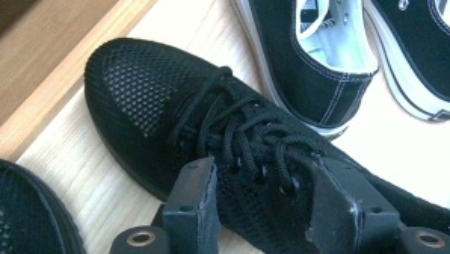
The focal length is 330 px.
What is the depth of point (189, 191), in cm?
8.7
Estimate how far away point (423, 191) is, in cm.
26.0
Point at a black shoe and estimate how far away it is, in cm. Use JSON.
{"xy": [316, 61], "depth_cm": 20.5}
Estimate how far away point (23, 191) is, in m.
0.191
